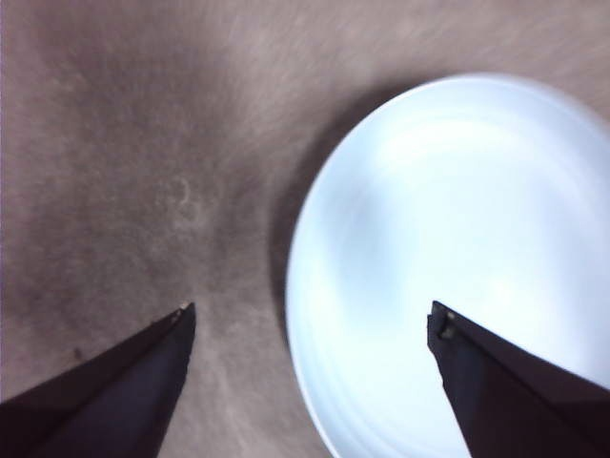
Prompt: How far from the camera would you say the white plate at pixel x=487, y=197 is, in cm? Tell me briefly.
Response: The camera is separated from the white plate at pixel x=487, y=197 by 21.9 centimetres.

